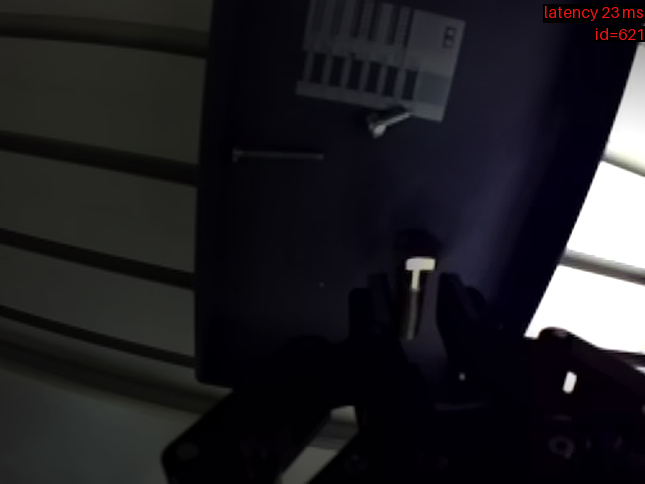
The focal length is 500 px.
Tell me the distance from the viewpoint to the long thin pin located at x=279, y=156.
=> roughly 166 millimetres
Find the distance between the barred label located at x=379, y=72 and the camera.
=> roughly 154 millimetres
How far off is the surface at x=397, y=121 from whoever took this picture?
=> roughly 159 millimetres
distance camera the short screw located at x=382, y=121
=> roughly 157 millimetres
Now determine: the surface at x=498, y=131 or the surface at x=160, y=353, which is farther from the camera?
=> the surface at x=160, y=353
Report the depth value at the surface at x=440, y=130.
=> roughly 164 millimetres
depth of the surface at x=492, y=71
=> roughly 152 millimetres
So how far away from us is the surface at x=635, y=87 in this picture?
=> roughly 155 millimetres
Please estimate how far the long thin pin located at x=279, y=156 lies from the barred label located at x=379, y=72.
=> roughly 44 millimetres
